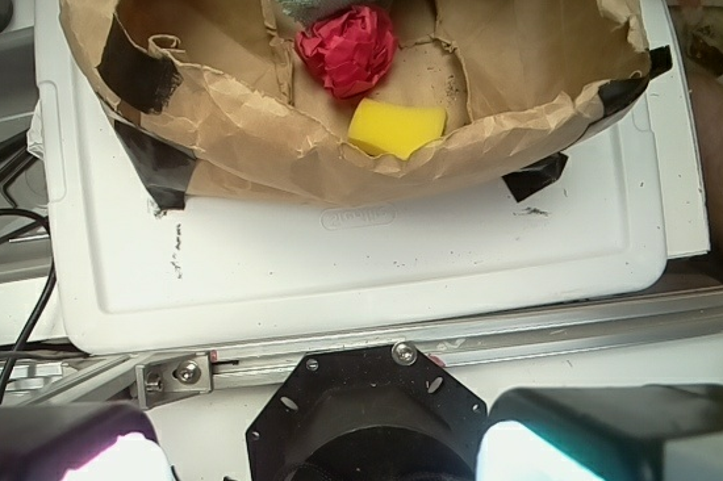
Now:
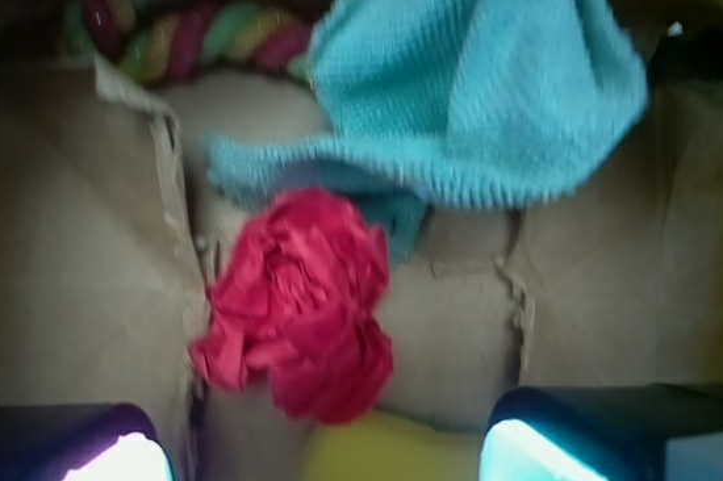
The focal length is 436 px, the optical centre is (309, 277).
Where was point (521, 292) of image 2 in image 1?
[449, 52]
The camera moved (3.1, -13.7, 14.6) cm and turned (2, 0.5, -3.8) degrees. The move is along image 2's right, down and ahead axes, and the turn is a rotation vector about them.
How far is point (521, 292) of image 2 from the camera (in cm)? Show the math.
In image 1: (449, 52)
Lens distortion: small
Without the rotation = (449, 52) rotated by (-2, -0.5, 3.8) degrees = (456, 81)
Shift in y = 81 - 292 = -211 px
Pixels from centre = 81 - 277 = -196 px
Depth = (focal length * move down - pixels from centre * move ahead) / shift = (436 * (-13.7) - (-196) * 14.6) / (-211) = (-5973.2 - (-2861.6)) / (-211) = -3111.6 / (-211) = 14.7 cm
